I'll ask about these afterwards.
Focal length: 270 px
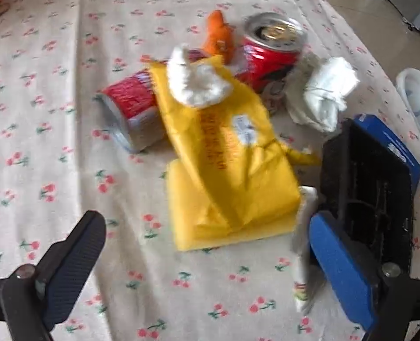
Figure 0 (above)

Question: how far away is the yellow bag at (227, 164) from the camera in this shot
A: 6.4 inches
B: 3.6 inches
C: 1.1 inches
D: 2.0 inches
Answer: A

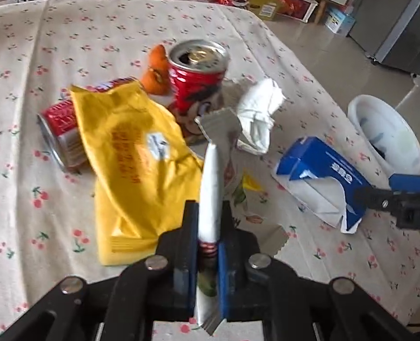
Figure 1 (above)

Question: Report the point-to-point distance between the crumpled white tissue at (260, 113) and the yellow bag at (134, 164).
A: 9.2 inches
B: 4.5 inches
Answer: B

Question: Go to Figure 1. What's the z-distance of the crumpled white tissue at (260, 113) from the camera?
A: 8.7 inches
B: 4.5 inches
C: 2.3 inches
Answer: A

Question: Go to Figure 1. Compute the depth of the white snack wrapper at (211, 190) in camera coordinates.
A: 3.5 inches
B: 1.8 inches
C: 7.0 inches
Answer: A

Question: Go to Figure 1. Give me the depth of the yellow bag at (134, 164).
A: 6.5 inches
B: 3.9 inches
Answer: A

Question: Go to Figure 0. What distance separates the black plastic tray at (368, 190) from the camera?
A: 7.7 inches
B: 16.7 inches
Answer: A

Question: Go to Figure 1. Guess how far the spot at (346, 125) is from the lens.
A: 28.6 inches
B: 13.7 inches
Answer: B

